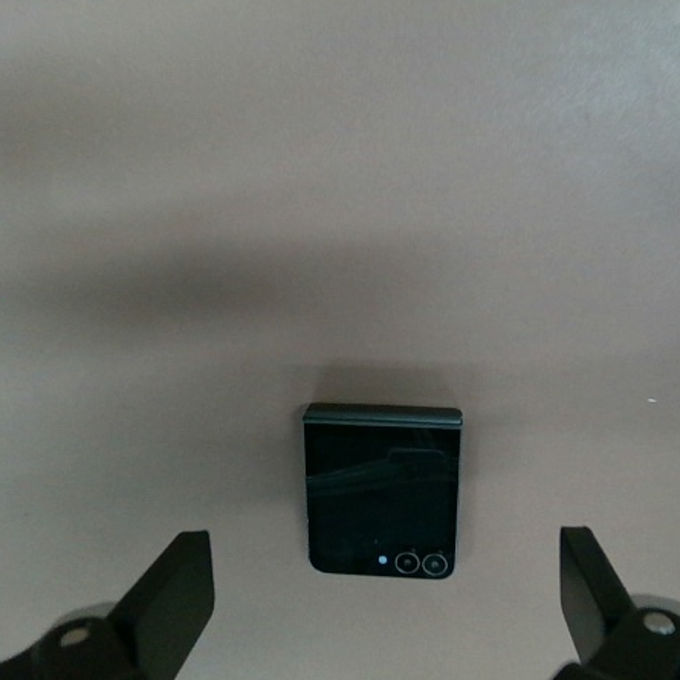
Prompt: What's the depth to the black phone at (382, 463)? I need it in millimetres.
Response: 265

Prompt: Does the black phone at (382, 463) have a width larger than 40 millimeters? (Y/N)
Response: Y

